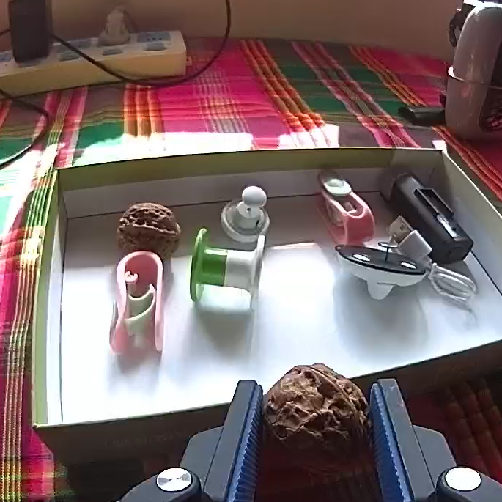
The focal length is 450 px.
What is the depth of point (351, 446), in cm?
10.9
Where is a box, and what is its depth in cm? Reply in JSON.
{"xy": [198, 370], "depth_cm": 18.6}
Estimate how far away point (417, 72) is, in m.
0.512
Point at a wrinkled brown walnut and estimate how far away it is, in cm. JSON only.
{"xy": [316, 410], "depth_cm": 10.8}
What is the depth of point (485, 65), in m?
0.333
